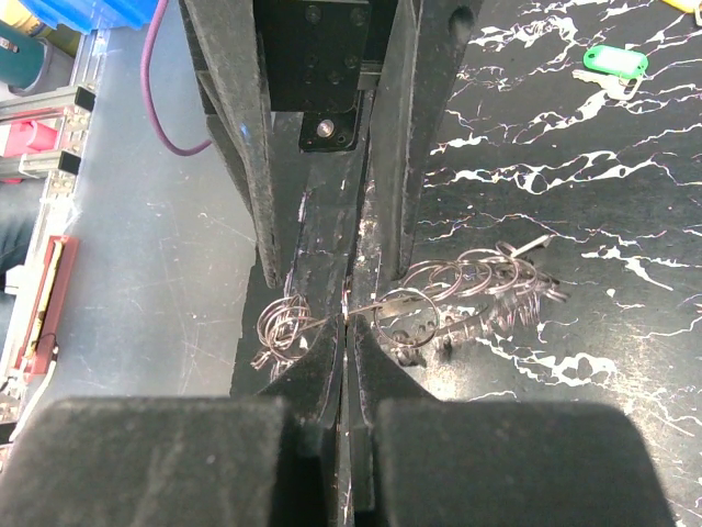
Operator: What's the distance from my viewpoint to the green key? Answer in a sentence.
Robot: Its depth is about 0.352 m.
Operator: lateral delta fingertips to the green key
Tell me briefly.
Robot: For the green key: 0.225 m right.
